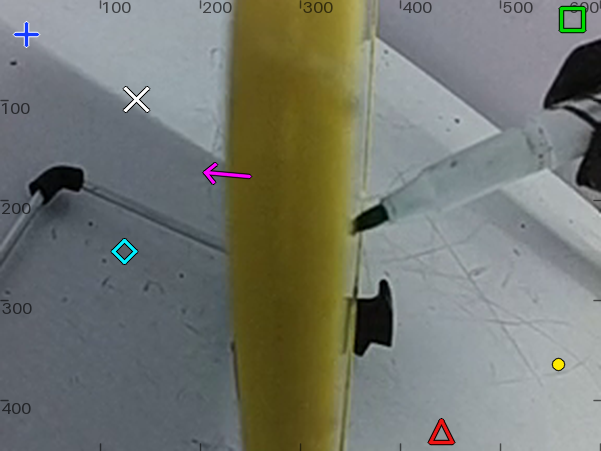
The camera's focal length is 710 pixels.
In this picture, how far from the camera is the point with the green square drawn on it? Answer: about 66.1 cm
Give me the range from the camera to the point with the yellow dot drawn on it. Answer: about 44.1 cm
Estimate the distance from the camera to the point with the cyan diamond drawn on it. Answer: about 30.1 cm
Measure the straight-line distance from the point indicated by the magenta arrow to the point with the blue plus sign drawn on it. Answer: about 13.4 cm
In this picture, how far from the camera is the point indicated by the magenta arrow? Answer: about 37.7 cm
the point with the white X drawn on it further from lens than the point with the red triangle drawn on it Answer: yes
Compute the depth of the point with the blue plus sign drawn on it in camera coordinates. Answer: about 37.7 cm
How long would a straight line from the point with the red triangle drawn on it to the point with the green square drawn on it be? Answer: about 49.5 cm
